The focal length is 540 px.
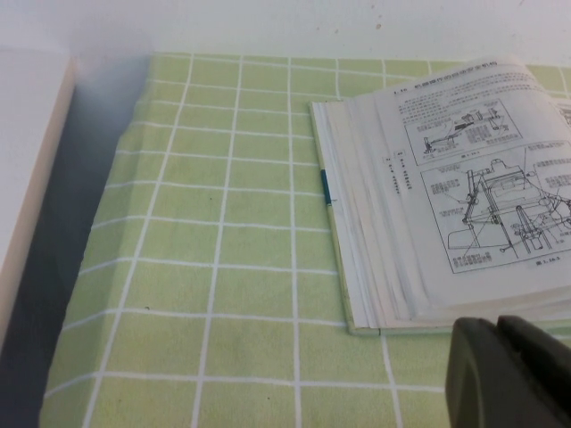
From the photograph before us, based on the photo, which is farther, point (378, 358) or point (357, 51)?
point (357, 51)

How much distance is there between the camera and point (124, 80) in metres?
0.601

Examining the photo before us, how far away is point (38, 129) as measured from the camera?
471 millimetres

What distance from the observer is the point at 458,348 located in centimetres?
10.8

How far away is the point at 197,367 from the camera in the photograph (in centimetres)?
30.6

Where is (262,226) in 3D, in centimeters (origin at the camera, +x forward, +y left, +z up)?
(39.5, 1.4, -0.4)

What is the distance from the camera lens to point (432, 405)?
0.296m

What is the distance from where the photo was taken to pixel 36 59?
565mm

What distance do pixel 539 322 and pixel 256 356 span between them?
169 mm

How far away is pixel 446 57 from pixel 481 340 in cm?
56.7

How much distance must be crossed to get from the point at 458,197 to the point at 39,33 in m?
0.448

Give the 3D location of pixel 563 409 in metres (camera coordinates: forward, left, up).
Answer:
(0.079, -0.041, -0.027)

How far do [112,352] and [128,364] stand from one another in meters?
0.013

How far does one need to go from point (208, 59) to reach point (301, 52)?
0.101 meters

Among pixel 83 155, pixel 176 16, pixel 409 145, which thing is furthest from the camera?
pixel 83 155

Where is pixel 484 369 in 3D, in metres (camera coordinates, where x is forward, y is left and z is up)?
(0.088, -0.033, -0.024)

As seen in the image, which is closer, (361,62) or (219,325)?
(219,325)

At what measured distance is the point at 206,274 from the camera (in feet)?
1.176

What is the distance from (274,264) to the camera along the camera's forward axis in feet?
1.209

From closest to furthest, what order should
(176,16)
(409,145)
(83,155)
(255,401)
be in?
(255,401) < (409,145) < (176,16) < (83,155)

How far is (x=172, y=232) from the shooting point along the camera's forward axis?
385 mm

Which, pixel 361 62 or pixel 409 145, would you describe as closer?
pixel 409 145

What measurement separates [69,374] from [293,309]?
0.442 feet
